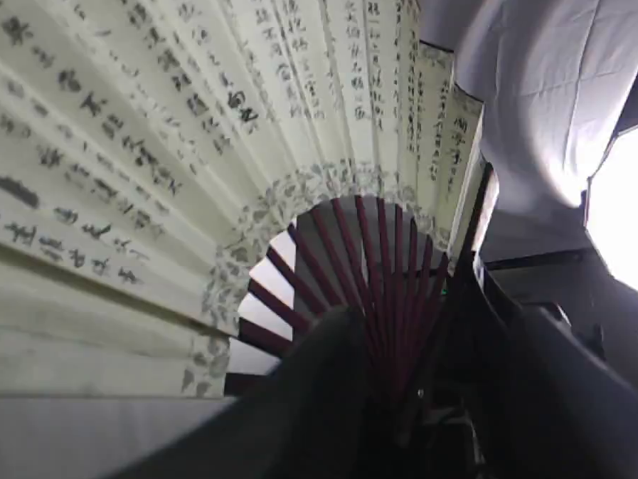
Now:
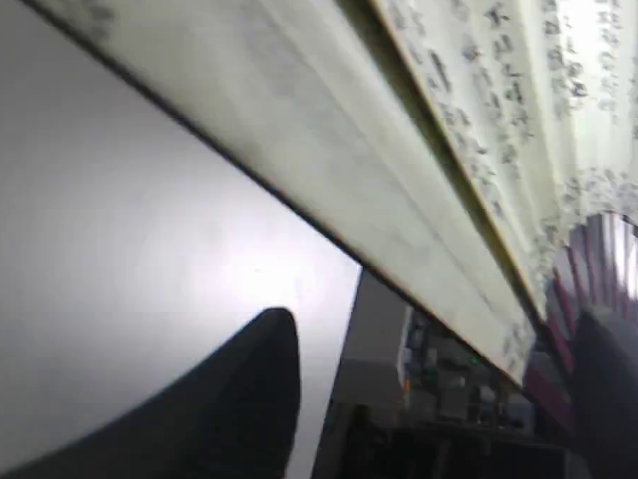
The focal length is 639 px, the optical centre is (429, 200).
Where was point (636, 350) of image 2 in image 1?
on the gripper
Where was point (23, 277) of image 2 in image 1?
out of view
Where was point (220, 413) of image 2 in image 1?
on the gripper
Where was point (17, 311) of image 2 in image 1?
out of view
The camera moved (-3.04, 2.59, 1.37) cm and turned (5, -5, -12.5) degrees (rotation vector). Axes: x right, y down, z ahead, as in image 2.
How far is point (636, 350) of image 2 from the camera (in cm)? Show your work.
Match in image 1: it moves with the camera, so can't triangulate
Estimated depth ≈ 9.9 cm
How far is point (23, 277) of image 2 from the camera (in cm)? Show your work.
Match in image 1: out of view, so can't triangulate
Estimated depth ≈ 24.4 cm
